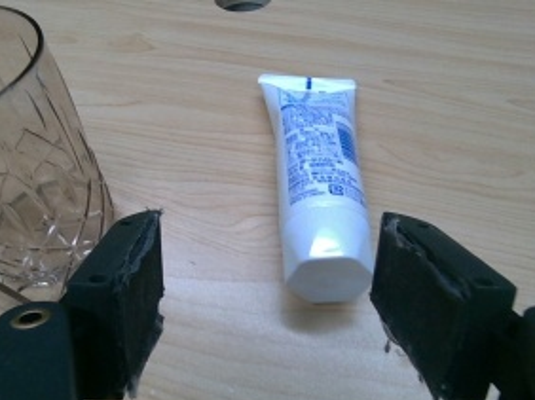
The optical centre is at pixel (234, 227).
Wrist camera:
[request] Where in 3D space is the white toothpaste tube, relative to the camera? Use the camera axes x right, y down, z forward and give the answer in inches.
[reply] [1.4, 0.1, 6.4]
